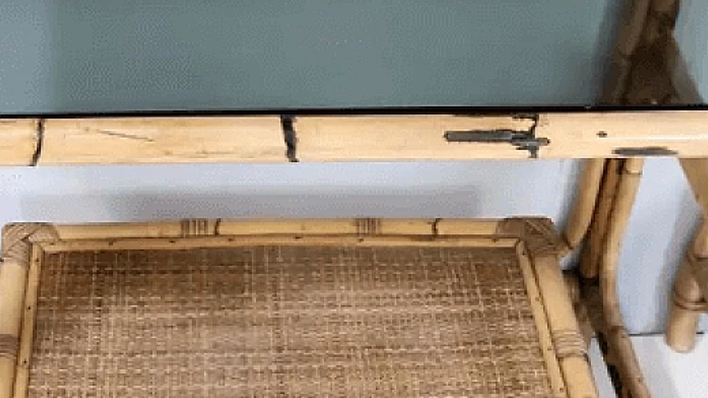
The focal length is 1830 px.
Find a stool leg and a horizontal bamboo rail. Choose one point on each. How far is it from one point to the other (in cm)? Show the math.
Stool leg: pixel (688, 295), depth: about 174.4 cm
Horizontal bamboo rail: pixel (296, 141), depth: about 115.7 cm
Offset across the image: about 43.8 cm
Depth offset = 174.4 - 115.7 = 58.7 cm
Straight-line distance = sqrt(offset across the image^2 + depth offset^2) = sqrt(43.8^2 + 58.7^2) = 73.2 cm
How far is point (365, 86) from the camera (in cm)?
122.2
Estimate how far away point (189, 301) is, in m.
1.508
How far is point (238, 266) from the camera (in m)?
1.540
